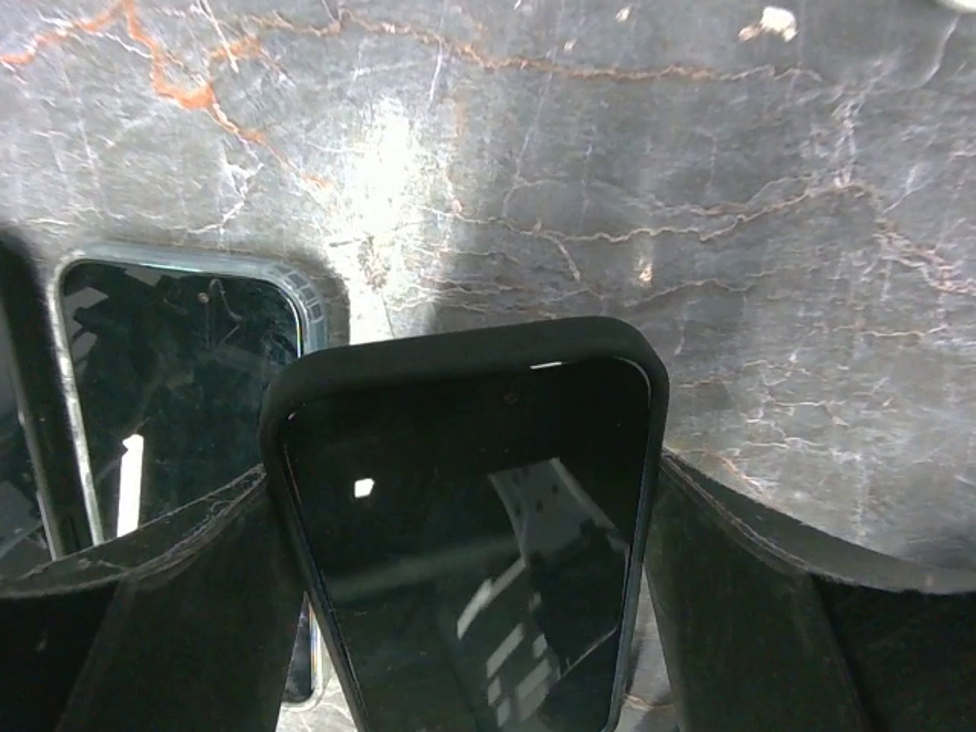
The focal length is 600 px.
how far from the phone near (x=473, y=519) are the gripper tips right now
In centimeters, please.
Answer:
Distance is 3 cm.
